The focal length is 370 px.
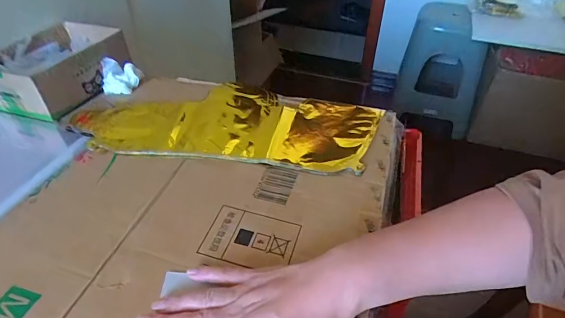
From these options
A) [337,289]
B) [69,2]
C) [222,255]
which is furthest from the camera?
[69,2]

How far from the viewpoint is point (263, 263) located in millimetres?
354

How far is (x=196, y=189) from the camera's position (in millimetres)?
424

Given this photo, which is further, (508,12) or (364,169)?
(508,12)

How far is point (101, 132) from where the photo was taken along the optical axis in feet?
1.636

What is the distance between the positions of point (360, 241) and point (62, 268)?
0.913ft

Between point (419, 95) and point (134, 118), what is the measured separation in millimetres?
1677

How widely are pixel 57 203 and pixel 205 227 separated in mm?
175

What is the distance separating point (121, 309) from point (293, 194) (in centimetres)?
20.7

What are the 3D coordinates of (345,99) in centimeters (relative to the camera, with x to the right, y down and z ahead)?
(38.8, -37.0, 227.3)

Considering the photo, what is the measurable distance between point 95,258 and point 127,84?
331 mm

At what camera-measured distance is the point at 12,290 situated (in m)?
0.329

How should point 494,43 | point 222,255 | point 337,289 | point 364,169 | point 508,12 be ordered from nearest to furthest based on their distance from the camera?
1. point 337,289
2. point 222,255
3. point 364,169
4. point 494,43
5. point 508,12

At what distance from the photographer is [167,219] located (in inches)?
15.34

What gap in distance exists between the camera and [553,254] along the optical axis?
287 millimetres

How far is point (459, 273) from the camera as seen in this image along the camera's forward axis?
301mm

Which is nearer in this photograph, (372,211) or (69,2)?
(372,211)

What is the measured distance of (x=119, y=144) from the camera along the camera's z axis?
1.603 feet

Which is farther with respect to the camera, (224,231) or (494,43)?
(494,43)

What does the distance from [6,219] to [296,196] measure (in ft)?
1.028

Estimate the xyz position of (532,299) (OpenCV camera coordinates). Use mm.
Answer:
(225, 126, 331)

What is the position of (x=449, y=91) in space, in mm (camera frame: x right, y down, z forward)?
(848, -344, 1864)

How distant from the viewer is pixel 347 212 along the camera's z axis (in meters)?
0.411
